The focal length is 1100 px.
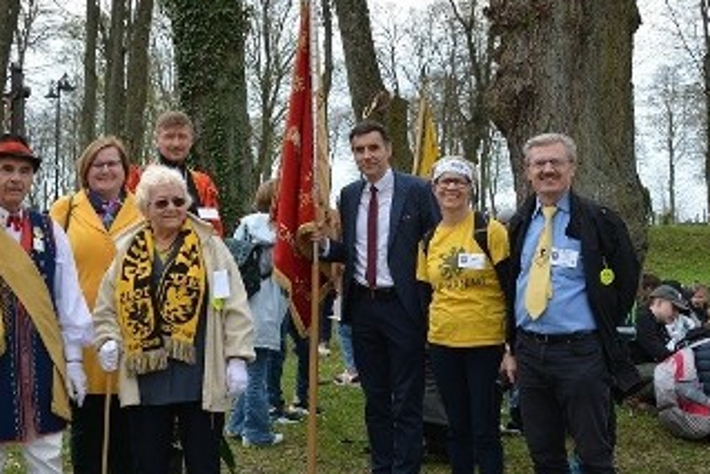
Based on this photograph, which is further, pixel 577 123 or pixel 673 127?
pixel 673 127

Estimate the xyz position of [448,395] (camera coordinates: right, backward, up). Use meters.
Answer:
(0.46, -5.55, -0.79)

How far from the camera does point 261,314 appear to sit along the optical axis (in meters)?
8.09

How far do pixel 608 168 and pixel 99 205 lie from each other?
13.4ft

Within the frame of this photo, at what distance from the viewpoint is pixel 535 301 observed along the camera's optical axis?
5053mm

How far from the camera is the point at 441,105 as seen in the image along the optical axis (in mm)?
39665

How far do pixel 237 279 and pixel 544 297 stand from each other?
138cm

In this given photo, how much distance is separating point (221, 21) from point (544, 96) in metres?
2.80

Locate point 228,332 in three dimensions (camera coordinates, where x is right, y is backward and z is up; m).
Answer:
(-0.57, -4.94, -0.43)

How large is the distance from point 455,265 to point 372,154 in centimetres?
79

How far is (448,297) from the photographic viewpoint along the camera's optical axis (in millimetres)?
5489

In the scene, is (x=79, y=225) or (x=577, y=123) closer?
(x=79, y=225)

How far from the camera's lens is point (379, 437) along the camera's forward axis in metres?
5.98

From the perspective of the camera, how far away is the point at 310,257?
6.21 m

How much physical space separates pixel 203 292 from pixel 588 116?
401cm

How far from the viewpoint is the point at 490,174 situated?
45.4 m

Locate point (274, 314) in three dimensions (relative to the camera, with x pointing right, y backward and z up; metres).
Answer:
(-0.60, -8.16, -0.58)

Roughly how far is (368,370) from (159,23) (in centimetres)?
2387

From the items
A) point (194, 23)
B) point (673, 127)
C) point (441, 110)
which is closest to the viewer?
point (194, 23)

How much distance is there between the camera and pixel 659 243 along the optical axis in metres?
31.1

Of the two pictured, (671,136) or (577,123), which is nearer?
(577,123)

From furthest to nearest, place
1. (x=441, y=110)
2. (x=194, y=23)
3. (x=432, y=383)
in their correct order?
(x=441, y=110)
(x=194, y=23)
(x=432, y=383)

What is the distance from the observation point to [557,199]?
5120mm
